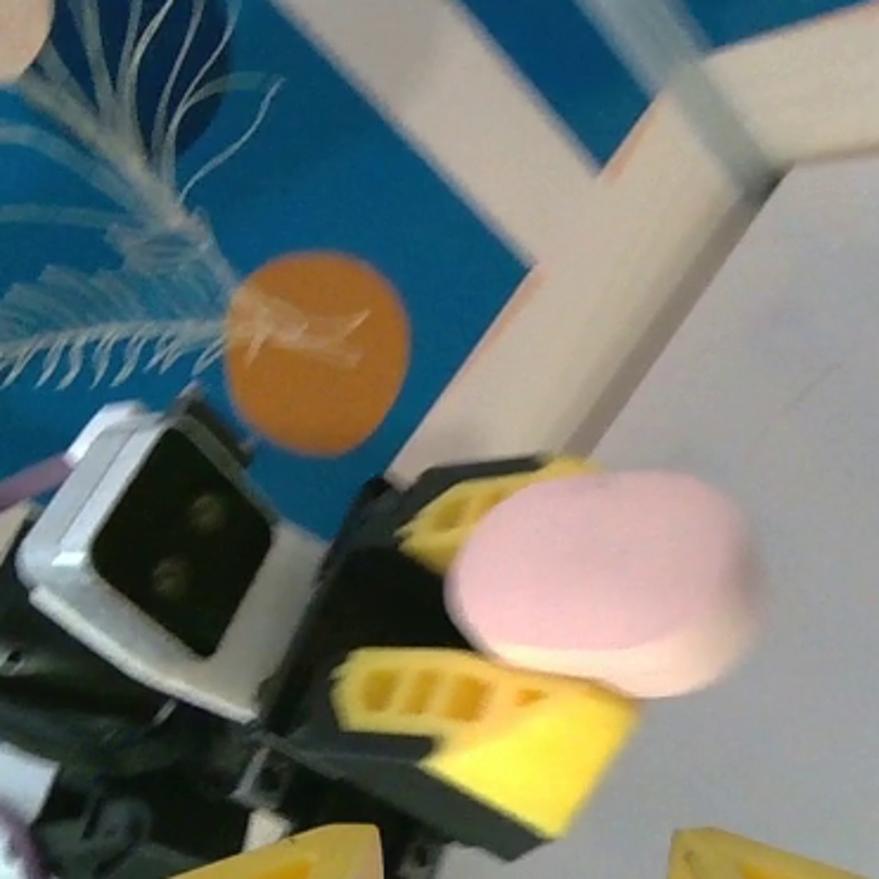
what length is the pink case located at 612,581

2.4 inches

